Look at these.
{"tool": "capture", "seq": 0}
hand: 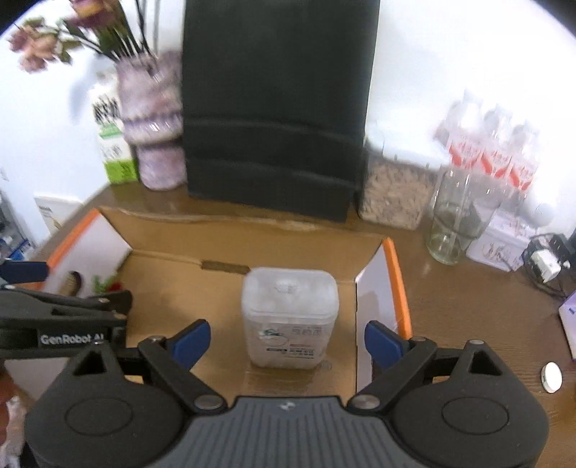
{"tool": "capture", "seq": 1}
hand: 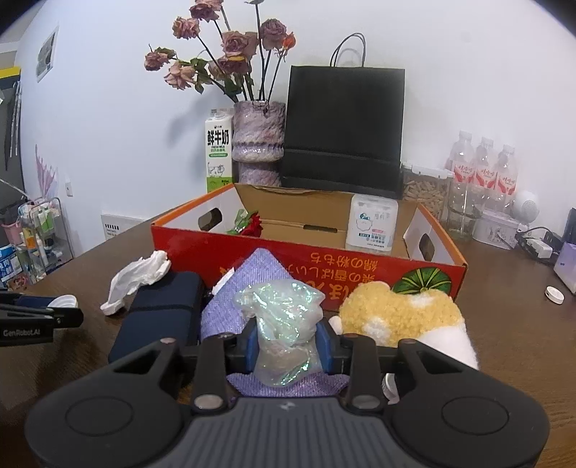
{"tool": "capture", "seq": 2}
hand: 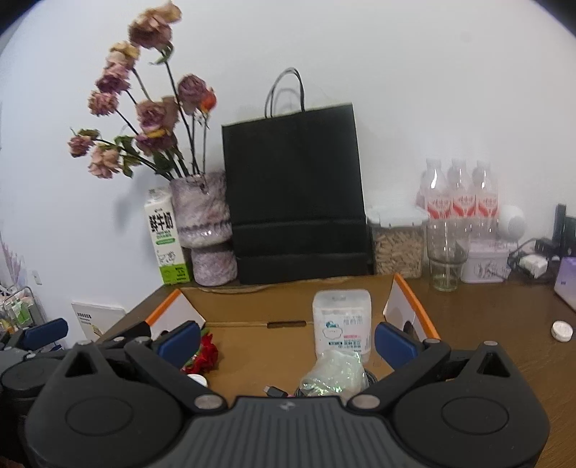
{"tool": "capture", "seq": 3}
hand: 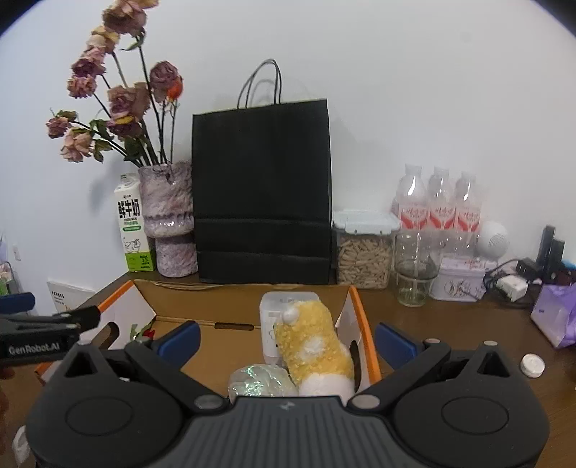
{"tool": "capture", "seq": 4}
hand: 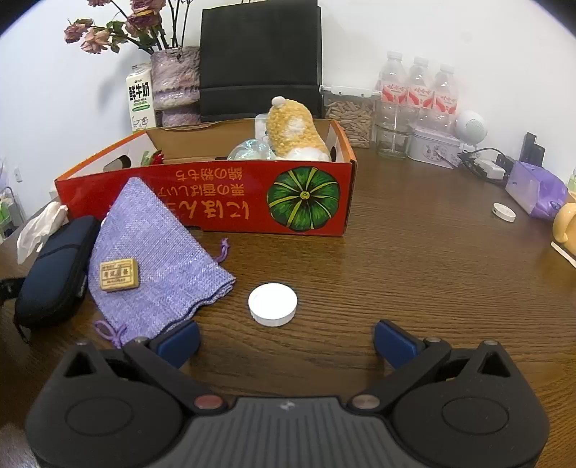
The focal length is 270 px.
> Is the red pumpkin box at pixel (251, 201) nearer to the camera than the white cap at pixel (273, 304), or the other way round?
white cap
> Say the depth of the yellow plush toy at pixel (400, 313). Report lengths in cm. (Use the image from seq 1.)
18.3
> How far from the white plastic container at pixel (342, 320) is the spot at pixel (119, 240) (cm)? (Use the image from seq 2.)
78.4
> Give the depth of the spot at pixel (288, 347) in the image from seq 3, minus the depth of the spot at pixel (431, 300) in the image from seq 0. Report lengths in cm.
-6.0
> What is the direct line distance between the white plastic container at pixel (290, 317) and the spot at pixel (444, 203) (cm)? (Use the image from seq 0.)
28.3
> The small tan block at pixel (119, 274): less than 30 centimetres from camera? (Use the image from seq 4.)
yes
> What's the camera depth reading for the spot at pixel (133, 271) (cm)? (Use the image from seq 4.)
17.7
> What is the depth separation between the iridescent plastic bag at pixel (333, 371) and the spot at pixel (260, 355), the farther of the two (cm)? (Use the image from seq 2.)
11.7
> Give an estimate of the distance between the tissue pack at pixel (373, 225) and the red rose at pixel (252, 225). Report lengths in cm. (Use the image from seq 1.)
16.6
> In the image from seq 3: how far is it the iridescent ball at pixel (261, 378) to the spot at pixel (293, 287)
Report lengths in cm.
15.5
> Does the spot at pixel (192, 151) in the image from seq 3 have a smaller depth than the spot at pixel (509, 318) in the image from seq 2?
no
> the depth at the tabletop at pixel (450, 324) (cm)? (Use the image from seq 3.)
35.7
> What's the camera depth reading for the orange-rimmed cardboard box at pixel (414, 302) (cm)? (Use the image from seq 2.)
27.8
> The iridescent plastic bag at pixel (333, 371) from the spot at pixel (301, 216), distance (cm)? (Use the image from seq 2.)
31.7
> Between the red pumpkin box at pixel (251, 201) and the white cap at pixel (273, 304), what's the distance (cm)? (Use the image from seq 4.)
9.7
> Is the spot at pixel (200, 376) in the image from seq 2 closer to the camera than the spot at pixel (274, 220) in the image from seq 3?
yes
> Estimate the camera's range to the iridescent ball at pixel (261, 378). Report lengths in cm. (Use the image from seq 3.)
21.2
